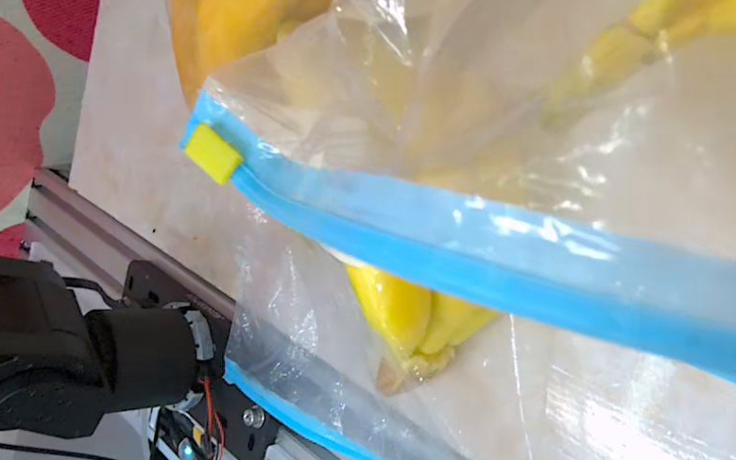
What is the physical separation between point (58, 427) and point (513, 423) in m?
0.251

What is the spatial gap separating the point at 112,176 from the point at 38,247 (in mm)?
147

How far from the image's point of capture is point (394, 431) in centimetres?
35.3

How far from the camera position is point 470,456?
0.314 meters

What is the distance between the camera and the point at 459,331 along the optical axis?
31.5 centimetres

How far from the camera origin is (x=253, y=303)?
0.454 meters

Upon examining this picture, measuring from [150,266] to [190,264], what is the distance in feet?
0.140

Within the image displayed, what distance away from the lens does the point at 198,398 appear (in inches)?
17.97

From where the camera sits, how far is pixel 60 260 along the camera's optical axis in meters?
0.680

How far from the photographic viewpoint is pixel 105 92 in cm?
64.1

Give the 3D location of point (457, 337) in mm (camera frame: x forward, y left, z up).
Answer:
(318, -47, -51)

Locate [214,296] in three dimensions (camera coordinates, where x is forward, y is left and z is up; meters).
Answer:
(0.492, 0.101, -0.046)

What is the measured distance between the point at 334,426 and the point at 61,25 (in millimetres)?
501

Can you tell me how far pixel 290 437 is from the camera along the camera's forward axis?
42.1 centimetres

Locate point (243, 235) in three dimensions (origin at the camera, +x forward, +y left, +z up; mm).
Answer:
(473, 78, -6)

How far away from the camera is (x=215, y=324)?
0.476 meters
